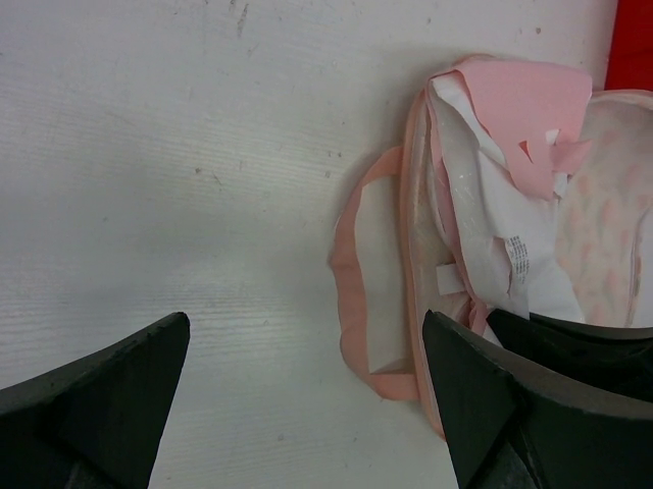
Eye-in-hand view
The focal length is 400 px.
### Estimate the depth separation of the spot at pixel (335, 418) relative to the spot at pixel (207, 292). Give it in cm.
5.9 cm

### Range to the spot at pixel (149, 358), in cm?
11.1 cm

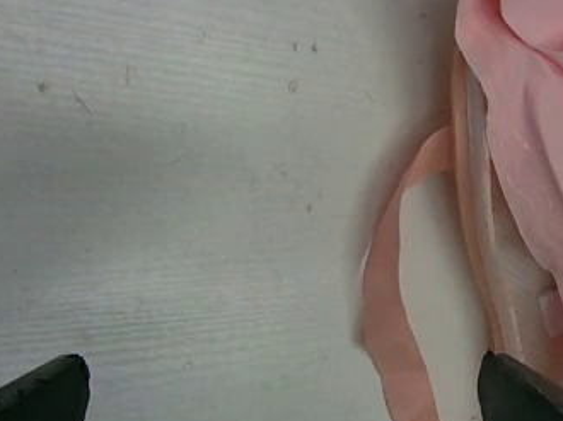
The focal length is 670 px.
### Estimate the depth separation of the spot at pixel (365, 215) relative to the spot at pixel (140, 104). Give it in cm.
4.8 cm

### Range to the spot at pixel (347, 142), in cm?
25.5 cm

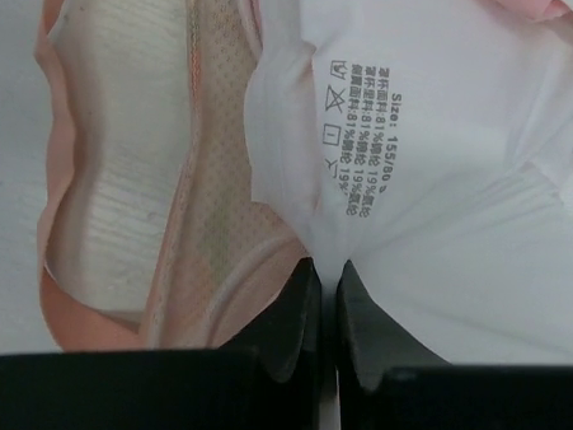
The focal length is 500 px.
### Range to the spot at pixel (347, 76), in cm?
12.4 cm

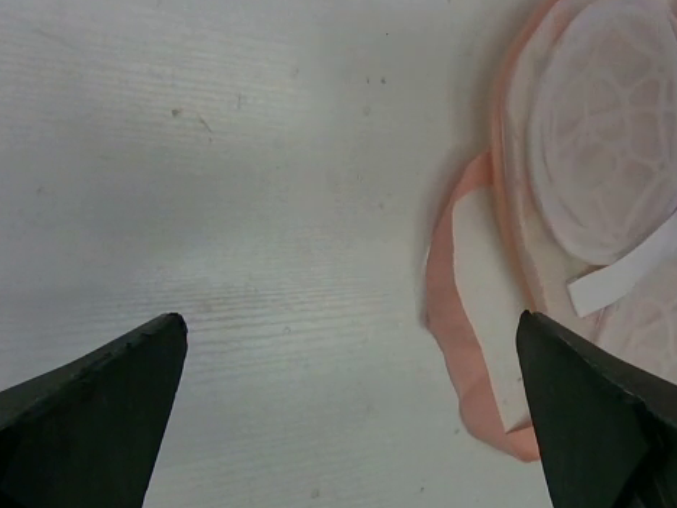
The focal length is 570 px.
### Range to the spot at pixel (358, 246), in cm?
26.7 cm

